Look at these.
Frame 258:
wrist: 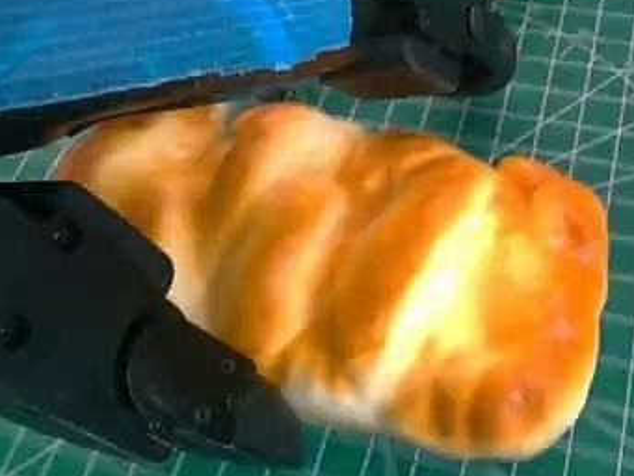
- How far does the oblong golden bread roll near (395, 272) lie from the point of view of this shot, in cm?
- about 12.1 cm
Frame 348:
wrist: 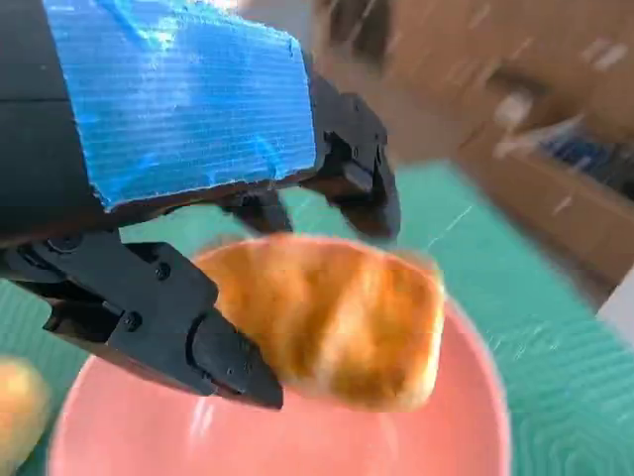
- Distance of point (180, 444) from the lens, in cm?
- about 21.6 cm
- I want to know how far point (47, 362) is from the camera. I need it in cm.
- about 29.2 cm
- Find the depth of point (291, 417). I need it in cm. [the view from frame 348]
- about 25.4 cm
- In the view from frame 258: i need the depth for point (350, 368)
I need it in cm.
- about 12.1 cm
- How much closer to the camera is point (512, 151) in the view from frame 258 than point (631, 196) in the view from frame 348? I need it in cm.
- 89.3 cm
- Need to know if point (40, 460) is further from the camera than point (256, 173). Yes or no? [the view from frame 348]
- yes
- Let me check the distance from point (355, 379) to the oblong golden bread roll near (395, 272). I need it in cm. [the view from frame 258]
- about 1.9 cm
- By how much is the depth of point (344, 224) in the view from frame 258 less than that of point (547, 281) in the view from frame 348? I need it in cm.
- 22.3 cm
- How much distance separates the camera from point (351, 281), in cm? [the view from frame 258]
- about 12.4 cm
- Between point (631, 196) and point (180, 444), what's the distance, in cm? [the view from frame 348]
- about 129.9 cm
